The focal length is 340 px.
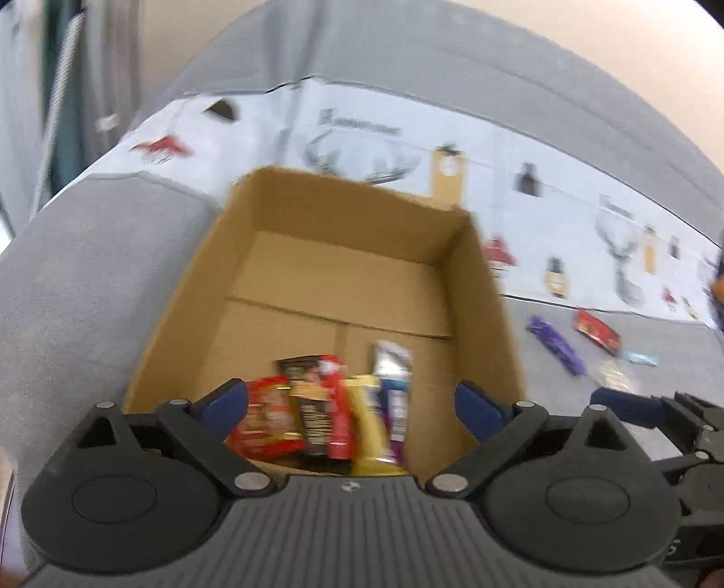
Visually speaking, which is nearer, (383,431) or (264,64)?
(383,431)

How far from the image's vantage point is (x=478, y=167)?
1.723ft

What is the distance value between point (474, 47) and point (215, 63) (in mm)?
495

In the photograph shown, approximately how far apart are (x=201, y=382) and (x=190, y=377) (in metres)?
0.020

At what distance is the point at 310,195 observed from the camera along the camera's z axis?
16.14 inches

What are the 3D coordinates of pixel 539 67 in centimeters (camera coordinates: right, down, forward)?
(38.5, -49.2, 49.2)

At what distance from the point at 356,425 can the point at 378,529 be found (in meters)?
0.234

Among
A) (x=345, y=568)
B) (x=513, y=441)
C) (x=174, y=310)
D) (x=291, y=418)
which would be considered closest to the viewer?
(x=345, y=568)

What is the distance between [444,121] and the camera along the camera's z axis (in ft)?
1.662

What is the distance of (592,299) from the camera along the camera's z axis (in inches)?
21.76

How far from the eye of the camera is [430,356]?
37.5cm

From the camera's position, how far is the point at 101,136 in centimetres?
52.5

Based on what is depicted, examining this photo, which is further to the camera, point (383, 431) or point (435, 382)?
point (435, 382)

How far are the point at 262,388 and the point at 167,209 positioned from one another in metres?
0.197

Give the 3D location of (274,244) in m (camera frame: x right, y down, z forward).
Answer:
(-0.108, -0.079, 0.440)

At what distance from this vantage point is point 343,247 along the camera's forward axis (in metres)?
0.464

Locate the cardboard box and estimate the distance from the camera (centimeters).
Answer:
[343, 212], 42.4 centimeters

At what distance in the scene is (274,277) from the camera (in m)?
0.403
